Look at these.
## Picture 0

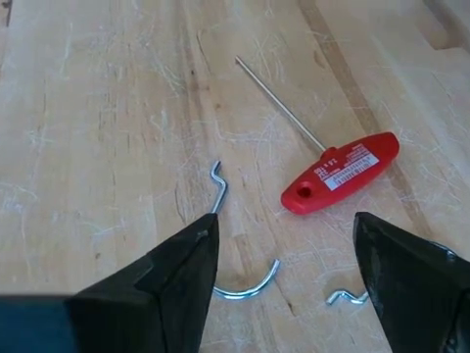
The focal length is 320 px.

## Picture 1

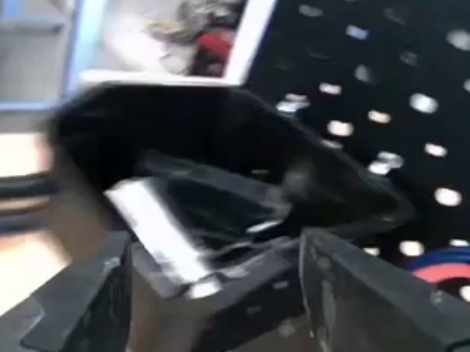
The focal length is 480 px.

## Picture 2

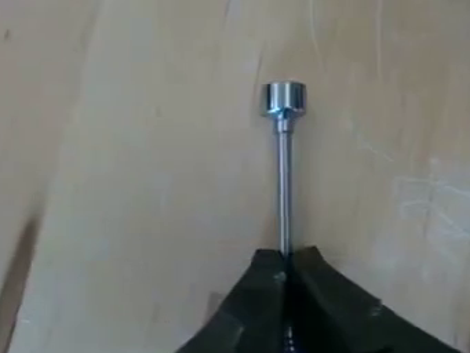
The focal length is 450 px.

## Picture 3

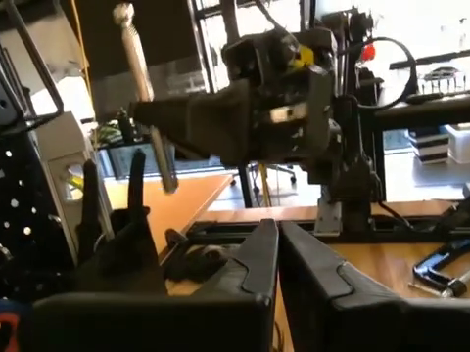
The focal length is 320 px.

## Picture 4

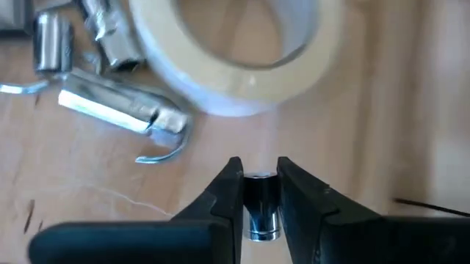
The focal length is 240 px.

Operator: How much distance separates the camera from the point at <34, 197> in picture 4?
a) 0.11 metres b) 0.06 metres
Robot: a)
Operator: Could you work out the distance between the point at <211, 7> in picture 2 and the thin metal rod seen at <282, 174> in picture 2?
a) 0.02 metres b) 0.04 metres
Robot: b)
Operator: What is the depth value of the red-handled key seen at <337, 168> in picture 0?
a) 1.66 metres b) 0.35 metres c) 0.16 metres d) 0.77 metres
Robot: c)
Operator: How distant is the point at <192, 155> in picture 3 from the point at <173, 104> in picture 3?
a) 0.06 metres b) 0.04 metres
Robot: b)
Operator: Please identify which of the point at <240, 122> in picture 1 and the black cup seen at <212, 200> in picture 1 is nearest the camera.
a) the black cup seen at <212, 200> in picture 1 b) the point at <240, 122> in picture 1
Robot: a)
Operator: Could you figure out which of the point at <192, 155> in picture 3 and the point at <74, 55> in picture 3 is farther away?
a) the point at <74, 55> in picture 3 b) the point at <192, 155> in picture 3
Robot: a)
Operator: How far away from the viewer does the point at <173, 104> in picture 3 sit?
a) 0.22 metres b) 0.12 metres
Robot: a)
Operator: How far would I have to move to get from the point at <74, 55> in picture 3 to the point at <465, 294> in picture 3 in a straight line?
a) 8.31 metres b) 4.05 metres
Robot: b)
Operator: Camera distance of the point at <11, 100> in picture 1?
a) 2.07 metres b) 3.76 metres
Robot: a)
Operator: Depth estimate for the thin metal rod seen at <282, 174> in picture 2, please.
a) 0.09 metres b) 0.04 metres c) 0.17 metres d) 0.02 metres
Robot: a)
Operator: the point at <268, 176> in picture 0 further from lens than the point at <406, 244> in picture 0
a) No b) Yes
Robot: b)
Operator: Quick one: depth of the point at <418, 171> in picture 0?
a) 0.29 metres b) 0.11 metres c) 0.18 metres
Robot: c)
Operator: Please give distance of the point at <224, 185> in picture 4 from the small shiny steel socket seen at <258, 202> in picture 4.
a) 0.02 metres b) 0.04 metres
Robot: a)
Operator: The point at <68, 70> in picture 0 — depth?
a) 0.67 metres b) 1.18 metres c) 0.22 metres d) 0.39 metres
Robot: c)
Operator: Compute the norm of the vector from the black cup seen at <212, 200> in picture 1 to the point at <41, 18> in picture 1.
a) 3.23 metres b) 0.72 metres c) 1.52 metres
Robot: a)
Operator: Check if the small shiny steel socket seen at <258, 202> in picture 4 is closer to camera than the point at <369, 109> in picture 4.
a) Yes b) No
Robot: a)
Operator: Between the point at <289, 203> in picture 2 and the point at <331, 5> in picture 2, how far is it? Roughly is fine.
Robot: 0.04 metres.
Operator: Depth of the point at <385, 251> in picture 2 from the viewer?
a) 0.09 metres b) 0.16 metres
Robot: a)
